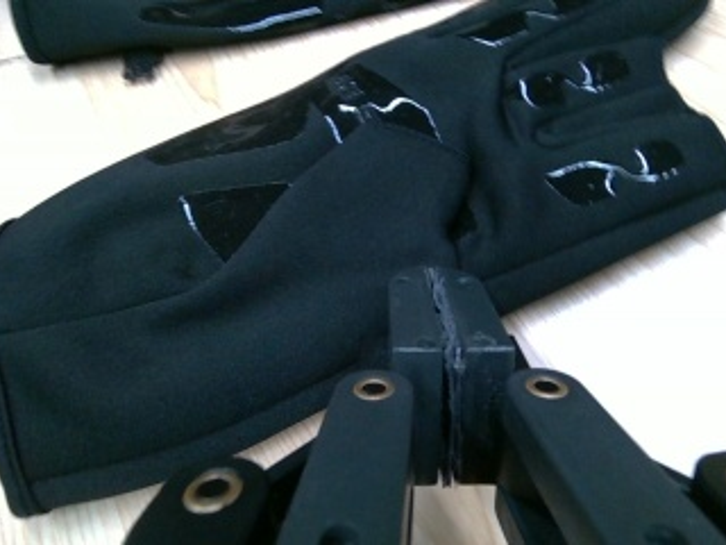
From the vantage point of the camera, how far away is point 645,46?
154 mm

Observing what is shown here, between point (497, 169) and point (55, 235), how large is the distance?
0.114 metres

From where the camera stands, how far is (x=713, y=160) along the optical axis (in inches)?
4.53

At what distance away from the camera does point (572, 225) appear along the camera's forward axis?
11.1 cm

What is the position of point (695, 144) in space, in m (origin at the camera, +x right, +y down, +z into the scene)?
(0.083, -0.032, 0.119)

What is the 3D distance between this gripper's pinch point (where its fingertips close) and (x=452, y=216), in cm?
2.6

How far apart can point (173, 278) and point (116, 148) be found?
78 millimetres

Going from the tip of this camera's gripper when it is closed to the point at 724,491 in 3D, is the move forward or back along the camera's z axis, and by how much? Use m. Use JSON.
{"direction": "back", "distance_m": 0.062}

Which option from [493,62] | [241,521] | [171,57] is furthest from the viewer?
[171,57]

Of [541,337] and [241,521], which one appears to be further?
[541,337]

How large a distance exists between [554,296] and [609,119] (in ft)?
0.213

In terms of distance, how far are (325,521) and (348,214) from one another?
8.7 centimetres

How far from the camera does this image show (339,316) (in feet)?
0.359

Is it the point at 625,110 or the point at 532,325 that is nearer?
the point at 532,325

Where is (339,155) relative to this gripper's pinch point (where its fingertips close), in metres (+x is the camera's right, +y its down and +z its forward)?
(-0.021, -0.039, 0.025)

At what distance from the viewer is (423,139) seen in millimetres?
138

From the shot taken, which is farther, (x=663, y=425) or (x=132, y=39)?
(x=132, y=39)

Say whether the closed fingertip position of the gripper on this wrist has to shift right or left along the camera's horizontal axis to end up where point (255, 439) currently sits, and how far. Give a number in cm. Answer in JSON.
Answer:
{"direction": "left", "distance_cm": 3.7}

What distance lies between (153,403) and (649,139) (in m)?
0.133

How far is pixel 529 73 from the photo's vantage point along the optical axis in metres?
0.155

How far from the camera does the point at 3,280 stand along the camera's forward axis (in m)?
0.121

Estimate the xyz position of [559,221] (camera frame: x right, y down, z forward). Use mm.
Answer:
(46, -12, 112)

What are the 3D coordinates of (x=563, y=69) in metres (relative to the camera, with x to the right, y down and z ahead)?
(0.064, -0.065, 0.153)

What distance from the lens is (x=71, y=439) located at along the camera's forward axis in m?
0.101

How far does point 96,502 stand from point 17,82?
172 mm

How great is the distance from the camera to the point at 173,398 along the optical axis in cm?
10.2

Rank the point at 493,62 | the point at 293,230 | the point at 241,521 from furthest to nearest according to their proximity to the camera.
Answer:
the point at 493,62 > the point at 293,230 > the point at 241,521
